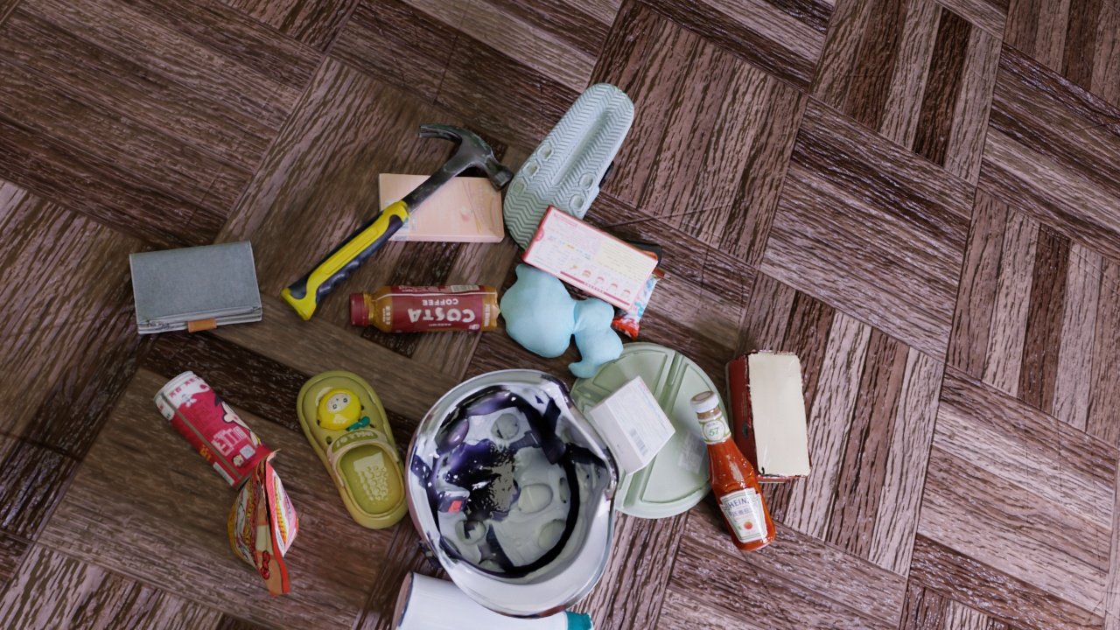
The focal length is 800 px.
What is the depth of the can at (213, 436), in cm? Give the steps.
Edge pixels: (166, 383), (251, 470)
True size across the view ≈ 13.2 cm
Size in pixels = √((251 − 166)² + (470 − 383)²) = 122 px
Depth = focal length × true size / size in pixels = 800 × 13.2 / 122 = 86.6 cm
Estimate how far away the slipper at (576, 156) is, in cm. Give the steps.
Edge pixels: (629, 96), (513, 240)
True size across the view ≈ 24.2 cm
Size in pixels = √((629 − 513)² + (240 − 96)²) = 185 px
Depth = focal length × true size / size in pixels = 800 × 24.2 / 185 = 104.6 cm
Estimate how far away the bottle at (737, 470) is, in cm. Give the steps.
Edge pixels: (703, 392), (758, 549)
True size across the view ≈ 20.7 cm
Size in pixels = √((758 − 703)² + (549 − 392)²) = 166 px
Depth = focal length × true size / size in pixels = 800 × 20.7 / 166 = 99.8 cm
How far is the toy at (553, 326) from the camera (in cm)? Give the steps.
Edge pixels: (503, 294), (621, 353)
True size across the view ≈ 16.8 cm
Size in pixels = √((621 − 503)² + (353 − 294)²) = 132 px
Depth = focal length × true size / size in pixels = 800 × 16.8 / 132 = 101.8 cm
